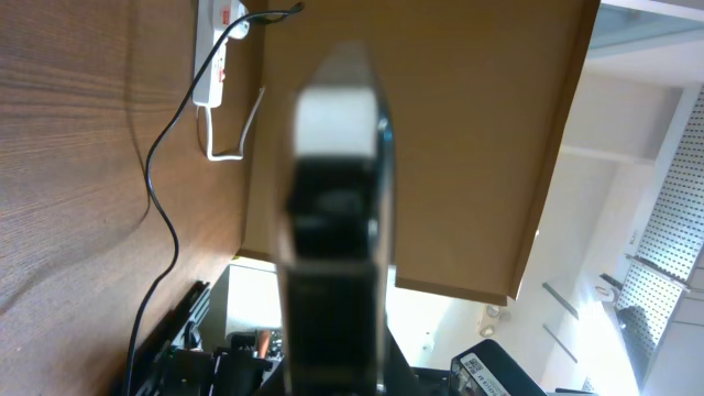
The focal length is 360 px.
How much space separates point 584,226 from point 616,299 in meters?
0.548

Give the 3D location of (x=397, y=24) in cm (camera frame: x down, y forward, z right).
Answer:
(-41.1, 84.0, 10.6)

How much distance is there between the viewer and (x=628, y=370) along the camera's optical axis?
7.253ft

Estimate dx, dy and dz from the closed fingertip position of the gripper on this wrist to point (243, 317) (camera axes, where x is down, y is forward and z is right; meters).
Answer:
(0.803, 2.414, -0.768)

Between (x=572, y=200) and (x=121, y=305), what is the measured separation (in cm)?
287.2

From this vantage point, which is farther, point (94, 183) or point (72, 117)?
point (94, 183)

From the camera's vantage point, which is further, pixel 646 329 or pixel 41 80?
pixel 646 329

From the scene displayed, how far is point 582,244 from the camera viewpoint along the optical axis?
2.680m

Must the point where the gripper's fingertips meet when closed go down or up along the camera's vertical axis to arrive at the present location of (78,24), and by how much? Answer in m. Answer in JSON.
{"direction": "up", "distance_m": 0.171}

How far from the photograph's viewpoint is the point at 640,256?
2197 mm

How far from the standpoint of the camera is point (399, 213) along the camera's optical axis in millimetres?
946

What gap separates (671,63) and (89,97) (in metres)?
2.078

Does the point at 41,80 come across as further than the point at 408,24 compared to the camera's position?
No

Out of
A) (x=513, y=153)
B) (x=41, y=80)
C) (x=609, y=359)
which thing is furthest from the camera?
(x=609, y=359)

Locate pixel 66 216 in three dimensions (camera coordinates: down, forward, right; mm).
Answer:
(15, 295, -239)

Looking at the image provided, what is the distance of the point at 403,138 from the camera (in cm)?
89.8

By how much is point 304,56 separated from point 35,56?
0.674 metres

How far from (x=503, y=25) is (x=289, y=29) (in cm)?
50.8

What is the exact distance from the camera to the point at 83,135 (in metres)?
0.301

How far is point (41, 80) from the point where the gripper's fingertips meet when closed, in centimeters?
29.6

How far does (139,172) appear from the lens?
0.399 metres

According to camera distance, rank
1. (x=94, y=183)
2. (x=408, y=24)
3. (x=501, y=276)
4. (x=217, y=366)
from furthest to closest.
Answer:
(x=501, y=276), (x=408, y=24), (x=217, y=366), (x=94, y=183)

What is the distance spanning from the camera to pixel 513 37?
0.847 m

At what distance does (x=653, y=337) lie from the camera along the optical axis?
206.0 cm

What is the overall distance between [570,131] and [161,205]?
2410mm

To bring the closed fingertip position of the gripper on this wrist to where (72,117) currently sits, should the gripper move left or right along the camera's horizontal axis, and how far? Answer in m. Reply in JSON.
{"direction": "left", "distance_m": 0.226}

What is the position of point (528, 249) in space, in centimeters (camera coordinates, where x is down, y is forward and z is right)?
(13.5, 95.0, 46.9)
